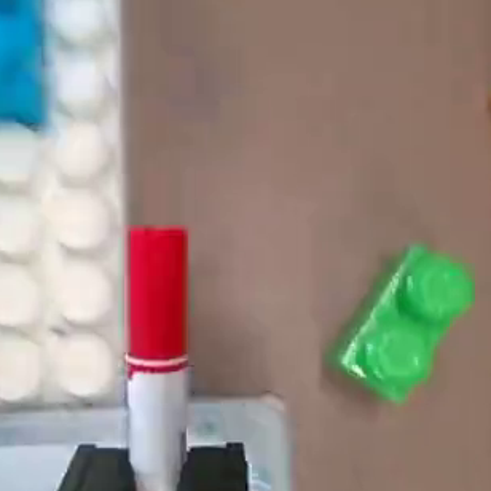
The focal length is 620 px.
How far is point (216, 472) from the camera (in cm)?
12.9
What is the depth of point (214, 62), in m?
0.315
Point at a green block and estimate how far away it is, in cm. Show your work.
Pixel: (388, 346)
Opposite edges: (369, 297), (438, 343)
Span in the image = sqrt((438 - 369)**2 + (343 - 297)**2) = 83 px
Physical span ~ 3.5 cm
Distance = focal length * physical span / span in the image = 620 * 3.5 / 83 = 26.1 cm
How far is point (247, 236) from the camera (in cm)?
30.4
